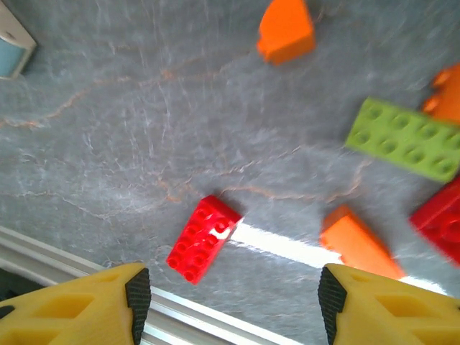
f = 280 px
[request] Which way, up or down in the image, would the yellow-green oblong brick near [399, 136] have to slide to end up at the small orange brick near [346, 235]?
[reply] down
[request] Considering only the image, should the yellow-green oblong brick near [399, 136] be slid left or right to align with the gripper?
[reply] left
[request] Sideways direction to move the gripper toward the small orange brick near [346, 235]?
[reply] right
